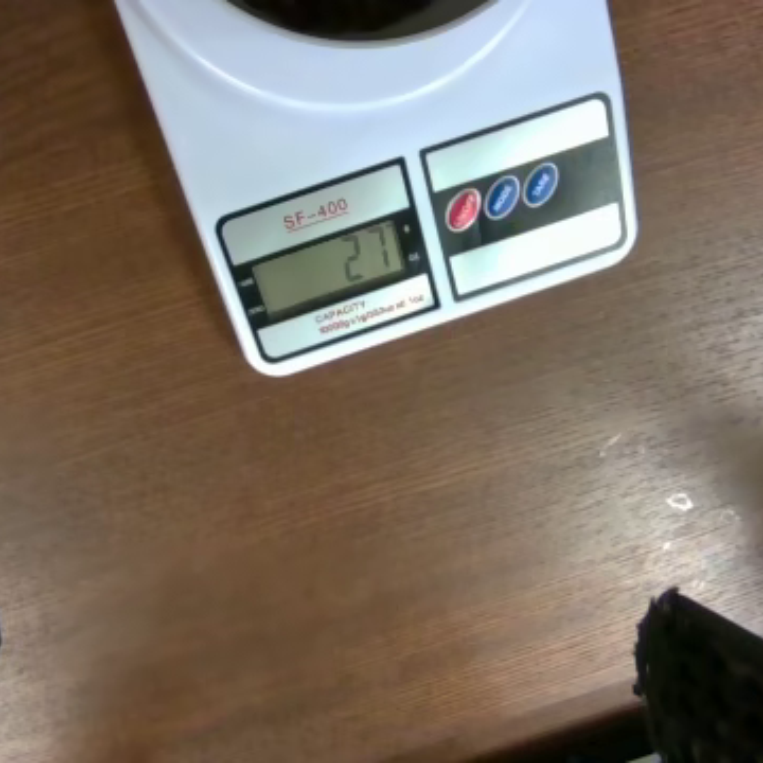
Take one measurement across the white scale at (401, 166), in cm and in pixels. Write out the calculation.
Physical size ≈ 15.1 cm
Edges: (186, 193), (612, 51)
Size in the image = √((612 - 186)² + (193 - 51)²) = 449 px
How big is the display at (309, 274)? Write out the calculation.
Physical size ≈ 5.1 cm
Edges: (261, 291), (398, 244)
Size in the image = √((398 - 261)² + (291 - 244)²) = 145 px
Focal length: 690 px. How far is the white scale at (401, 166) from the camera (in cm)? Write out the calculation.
Depth = focal length × physical size / size in the image = 690 × 15.1 / 449 = 23.2 cm
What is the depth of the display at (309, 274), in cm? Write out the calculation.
Depth = focal length × physical size / size in the image = 690 × 5.1 / 145 = 24.3 cm
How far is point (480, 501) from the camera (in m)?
0.294
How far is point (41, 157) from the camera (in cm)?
24.4
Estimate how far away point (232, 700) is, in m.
0.308
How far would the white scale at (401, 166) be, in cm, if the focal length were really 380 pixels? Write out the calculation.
Depth = focal length × physical size / size in the image = 380 × 15.1 / 449 = 12.8 cm
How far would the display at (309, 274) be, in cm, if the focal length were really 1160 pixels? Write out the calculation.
Depth = focal length × physical size / size in the image = 1160 × 5.1 / 145 = 40.8 cm
